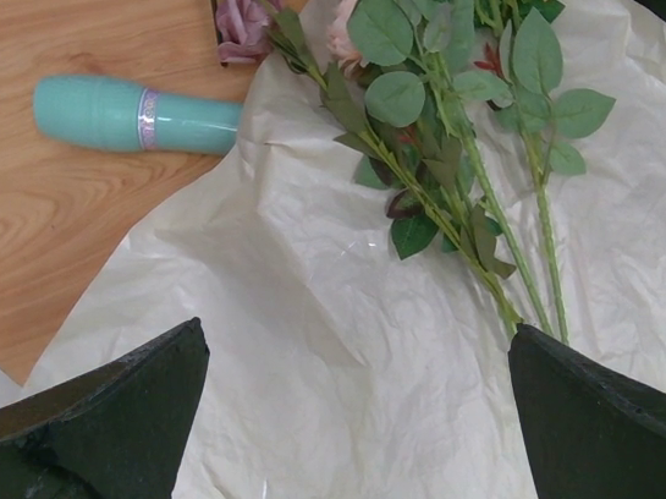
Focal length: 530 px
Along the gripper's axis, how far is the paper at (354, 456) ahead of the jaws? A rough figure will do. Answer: About 4 centimetres, forward only.
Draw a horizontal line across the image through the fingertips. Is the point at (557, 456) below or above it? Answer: The point at (557, 456) appears below the fingertips in the image.
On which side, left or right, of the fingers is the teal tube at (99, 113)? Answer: Left!
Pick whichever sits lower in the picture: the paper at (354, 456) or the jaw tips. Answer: The paper at (354, 456) is lower in the picture.
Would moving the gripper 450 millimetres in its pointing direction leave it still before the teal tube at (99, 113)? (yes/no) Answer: no
